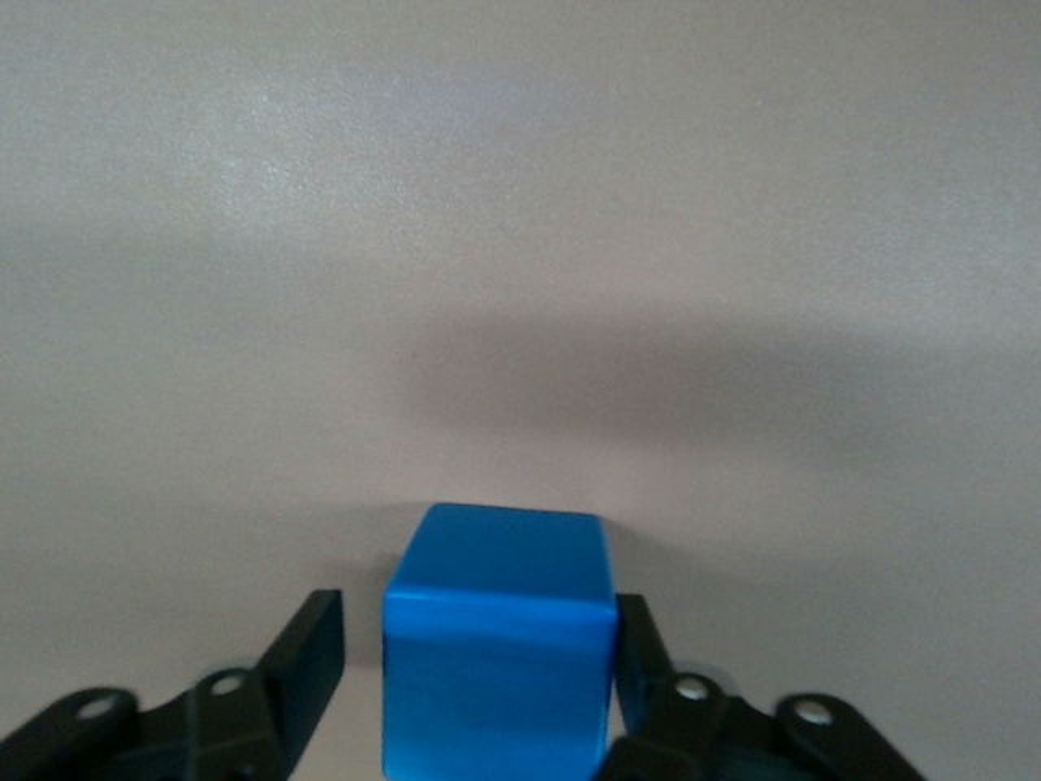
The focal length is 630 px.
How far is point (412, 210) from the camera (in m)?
0.160
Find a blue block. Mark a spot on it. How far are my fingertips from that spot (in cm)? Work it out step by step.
Where the fingertips would meet: pixel (483, 622), depth ≈ 16.4 cm
Blue block: pixel (500, 617), depth ≈ 13.0 cm
Forward = object depth - fingertip depth = 13.0 - 16.4 = -3.4 cm
Right of the fingertips ≈ 0.6 cm
Down from the fingertips ≈ -1.3 cm
Distance = √(forward² + right² + down²) = √((-3.4)² + 0.6² + (-1.3)²) = 3.7 cm
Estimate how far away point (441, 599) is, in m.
0.130
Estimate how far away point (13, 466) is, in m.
0.177
